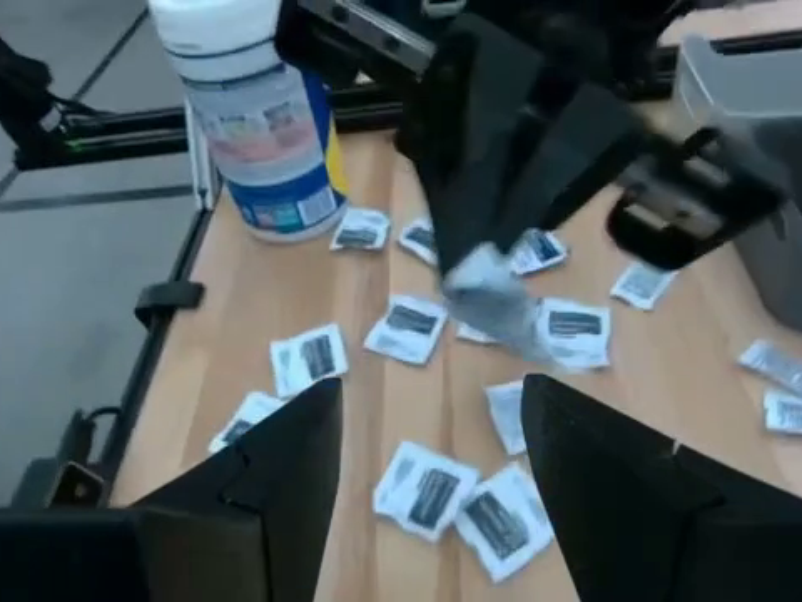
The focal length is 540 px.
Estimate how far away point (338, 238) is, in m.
0.486
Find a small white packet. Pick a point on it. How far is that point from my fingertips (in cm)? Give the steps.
Where the fingertips would meet: pixel (428, 398), depth ≈ 10.9 cm
Small white packet: pixel (306, 353), depth ≈ 40.9 cm
Ahead = object depth - fingertip depth = 40.9 - 10.9 = 30.0 cm
Right of the fingertips ≈ -6.3 cm
Down from the fingertips ≈ 1.7 cm
Total distance = √(ahead² + right² + down²) = √(30.0² + (-6.3)² + 1.7²) = 30.7 cm
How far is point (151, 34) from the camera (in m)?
2.851
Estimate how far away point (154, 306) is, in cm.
46.1
